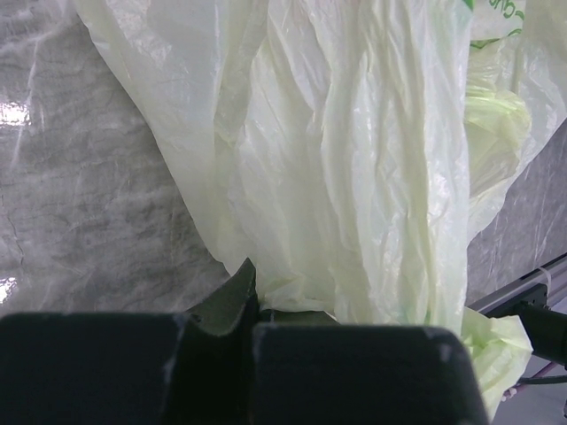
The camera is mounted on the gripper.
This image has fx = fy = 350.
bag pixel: (355, 150)
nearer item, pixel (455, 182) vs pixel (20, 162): pixel (455, 182)
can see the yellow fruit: false
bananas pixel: no bananas in view
